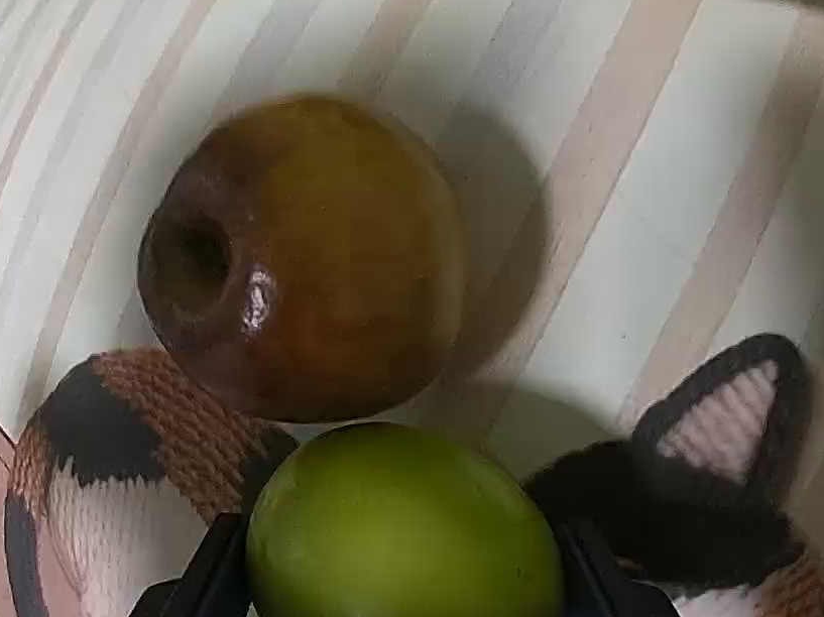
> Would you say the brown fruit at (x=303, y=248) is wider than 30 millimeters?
Yes
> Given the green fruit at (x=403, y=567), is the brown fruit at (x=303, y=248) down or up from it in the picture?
Up
